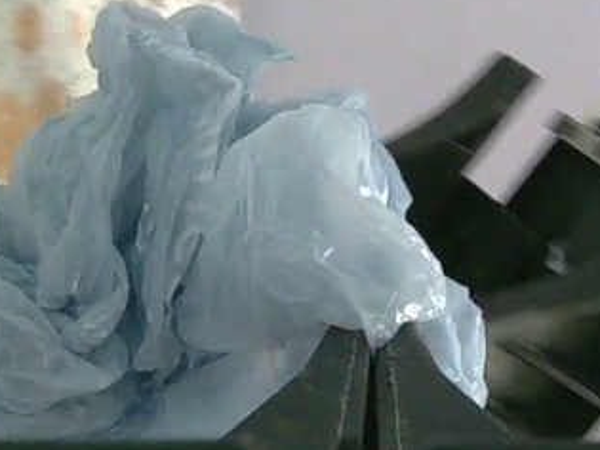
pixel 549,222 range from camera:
31 cm
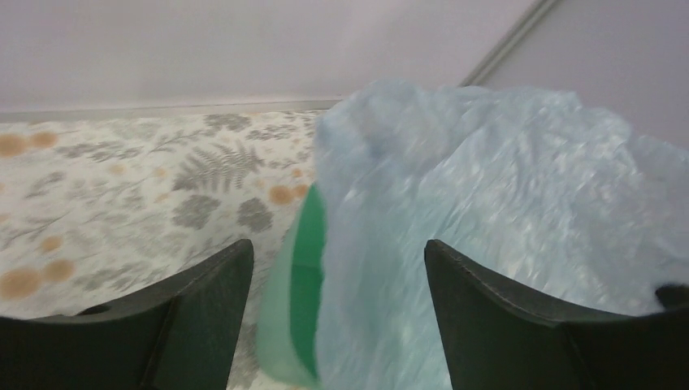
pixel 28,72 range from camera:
46 cm
